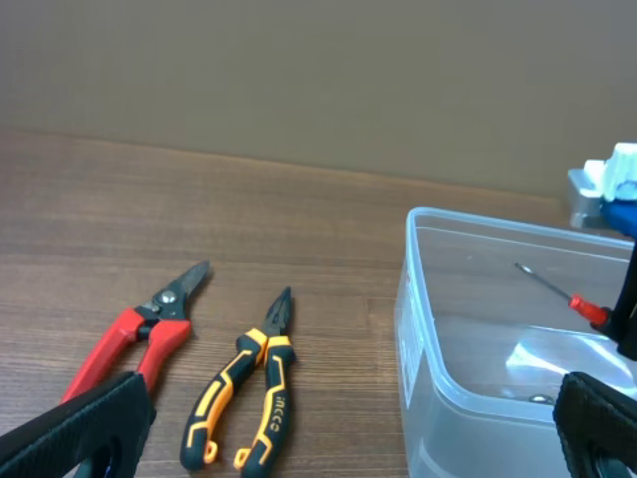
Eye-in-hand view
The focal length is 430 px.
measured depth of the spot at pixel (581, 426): 8 cm.
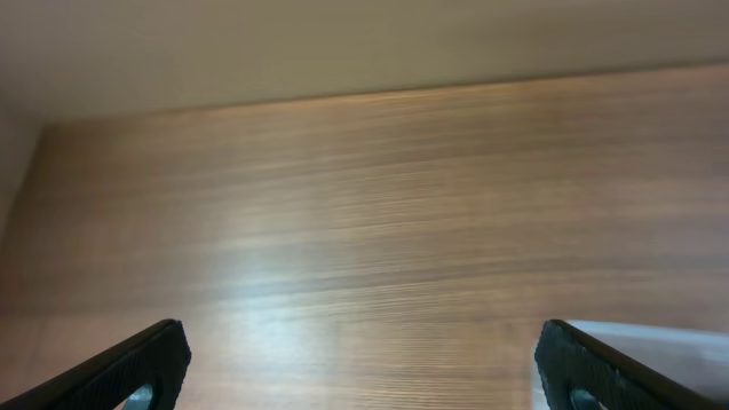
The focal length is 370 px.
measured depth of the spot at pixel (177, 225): 46 cm.
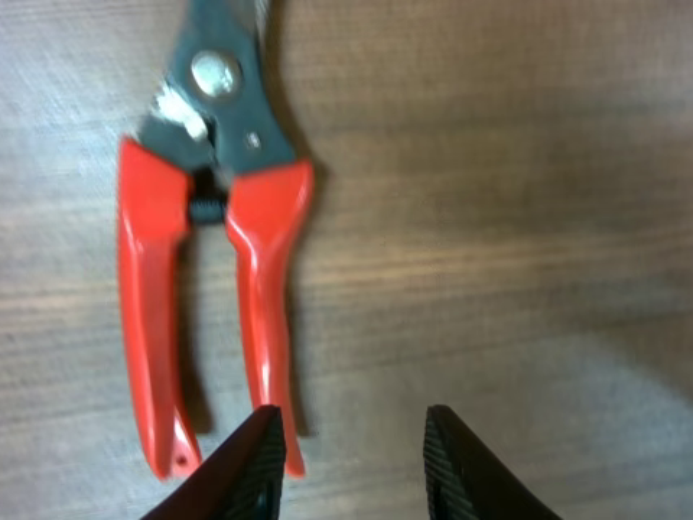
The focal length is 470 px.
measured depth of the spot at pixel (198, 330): 15 cm.
